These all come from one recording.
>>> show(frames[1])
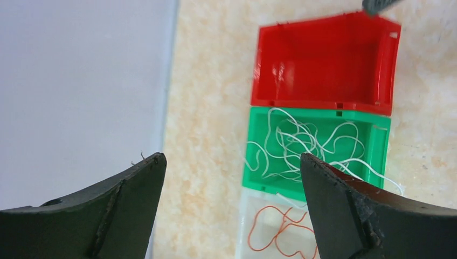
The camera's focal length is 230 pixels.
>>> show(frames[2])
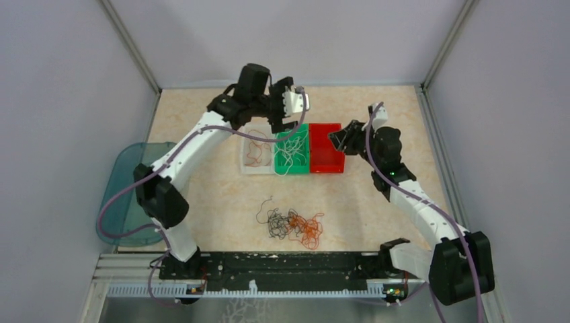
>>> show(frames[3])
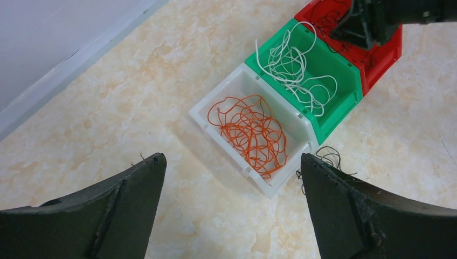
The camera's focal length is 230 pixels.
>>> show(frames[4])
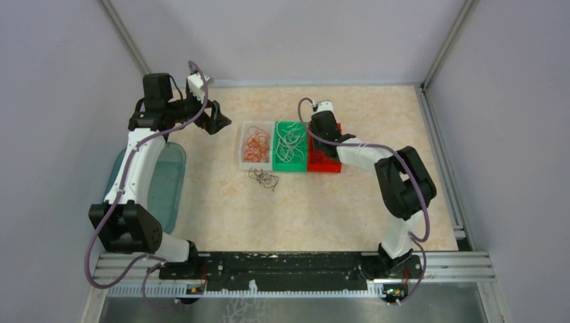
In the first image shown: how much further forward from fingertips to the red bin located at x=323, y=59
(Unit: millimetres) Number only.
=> 243
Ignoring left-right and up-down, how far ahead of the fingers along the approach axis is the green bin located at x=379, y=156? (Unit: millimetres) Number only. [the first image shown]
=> 83
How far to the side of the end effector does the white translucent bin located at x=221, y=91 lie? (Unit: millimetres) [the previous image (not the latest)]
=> left by 18
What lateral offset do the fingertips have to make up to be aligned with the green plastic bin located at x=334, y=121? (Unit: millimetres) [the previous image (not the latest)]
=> right by 170
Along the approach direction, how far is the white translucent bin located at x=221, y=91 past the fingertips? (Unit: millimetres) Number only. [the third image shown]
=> 199
